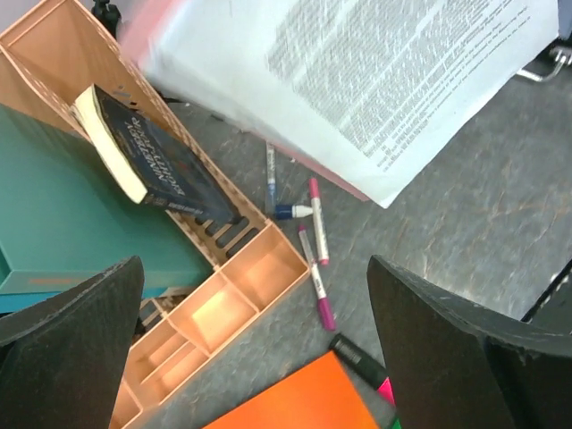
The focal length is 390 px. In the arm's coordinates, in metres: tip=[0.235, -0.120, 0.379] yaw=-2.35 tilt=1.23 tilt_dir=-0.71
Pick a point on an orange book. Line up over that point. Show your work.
Orange book: at (313, 401)
Where the gripper would land: (315, 324)
Gap right in the picture ≈ -0.005 m
Gap up in the picture ≈ -0.086 m
Picture right, in the arm's axes = (cos(yaw), sin(yaw)) = (cos(-2.35), sin(-2.35)) = (-0.703, -0.711)
Picture up, in the arm's axes = (-sin(yaw), cos(yaw)) = (0.711, -0.703)
Move = gap right × picture right + gap up × picture up = -0.005 × (-0.703, -0.711) + (-0.086) × (0.711, -0.703) = (-0.058, 0.064) m
New position = tip + move = (0.235, -0.120) + (-0.058, 0.064) = (0.177, -0.056) m
Length of the move = √((-0.058)² + 0.064²) = 0.086 m
Lined up to begin with (within 0.02 m)? 0.086 ≥ 0.02, so no
